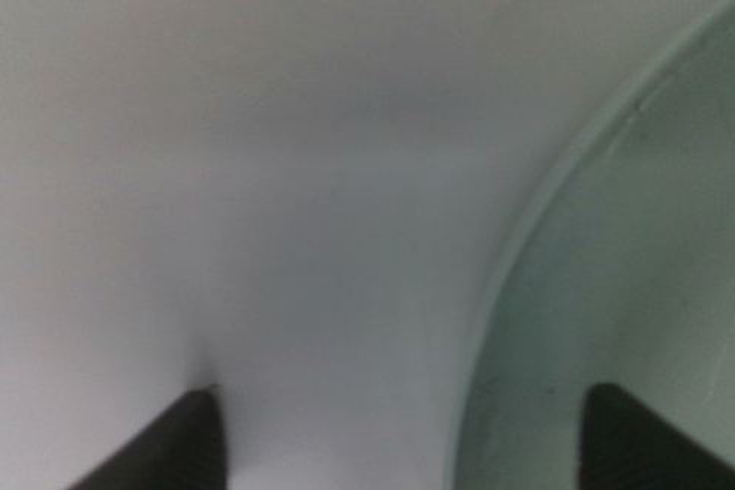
Which way must you shift to be aligned with the mint bowl at (678,270): left or right?
right
what's the forward distance to the mint bowl at (678,270) from the fingertips along the gripper's axis
Measure in centimeters. A rough figure will do.
1
